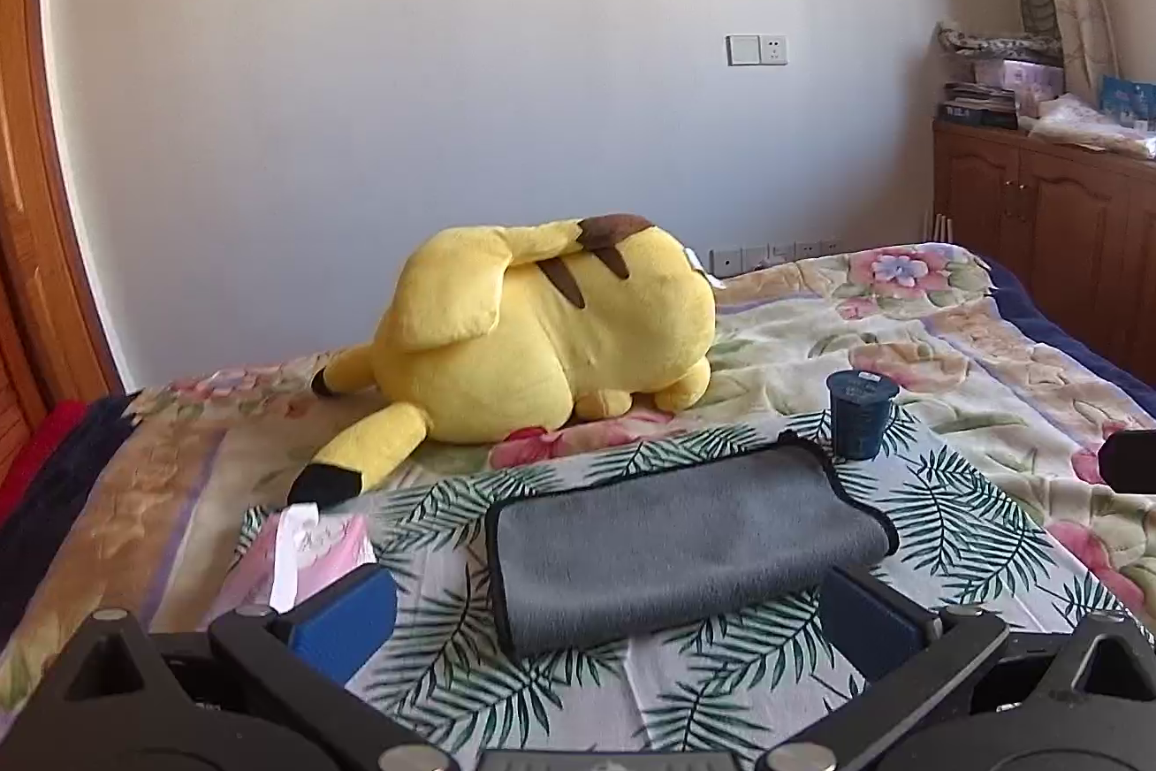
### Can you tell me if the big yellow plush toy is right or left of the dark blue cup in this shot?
Left.

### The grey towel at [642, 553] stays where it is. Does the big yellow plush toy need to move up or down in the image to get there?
Down.

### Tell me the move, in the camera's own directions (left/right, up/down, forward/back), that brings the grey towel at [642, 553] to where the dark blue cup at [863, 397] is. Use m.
0.191 m to the right, 0.113 m up, 0.068 m forward.

